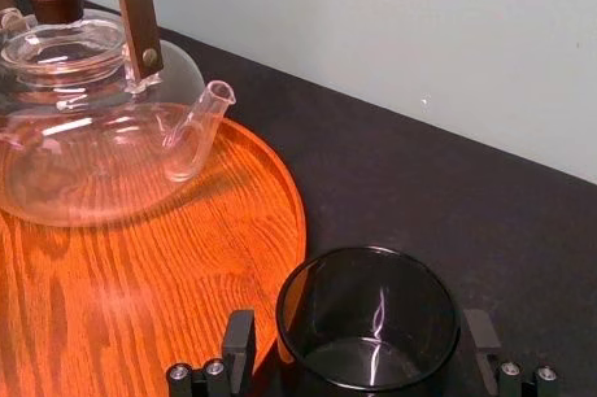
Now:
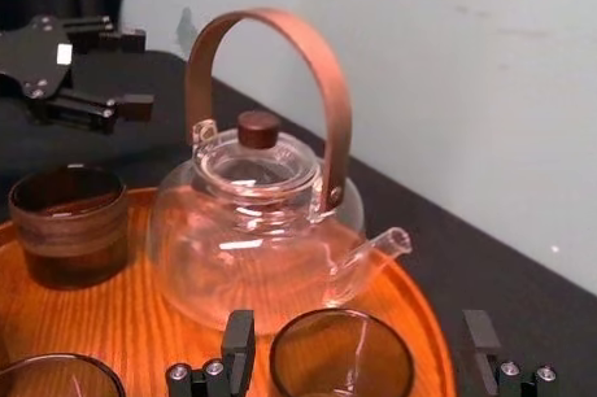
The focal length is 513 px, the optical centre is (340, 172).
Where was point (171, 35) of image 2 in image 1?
out of view
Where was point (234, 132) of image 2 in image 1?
[38, 15]
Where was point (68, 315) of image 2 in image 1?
out of view
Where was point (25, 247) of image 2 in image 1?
out of view
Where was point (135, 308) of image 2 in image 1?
out of view
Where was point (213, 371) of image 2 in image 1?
on the gripper
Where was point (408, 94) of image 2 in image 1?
out of view
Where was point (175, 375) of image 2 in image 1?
on the gripper
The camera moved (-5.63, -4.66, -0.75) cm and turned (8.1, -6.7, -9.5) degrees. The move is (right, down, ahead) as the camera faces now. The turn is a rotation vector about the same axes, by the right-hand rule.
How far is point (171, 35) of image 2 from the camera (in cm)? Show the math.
Match in image 1: out of view, so can't triangulate
Estimated depth ≈ 84.6 cm
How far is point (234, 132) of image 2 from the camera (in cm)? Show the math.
Match in image 1: (38, 15)
Lens distortion: small
Corrected for the turn = (38, 15) rotated by (-8.1, 6.7, 9.5) degrees = (144, 59)
Parallax in x = 144 - 234 = -90 px
Pixels from centre = 144 - 340 = -196 px
Depth = (focal length · move right - pixels from centre · move ahead) / parallax = (513 · (-5.63) - (-196) · (-0.75)) / (-90) = (-2888.19 - 147) / (-90) = -3035.19 / (-90) = 33.7 cm
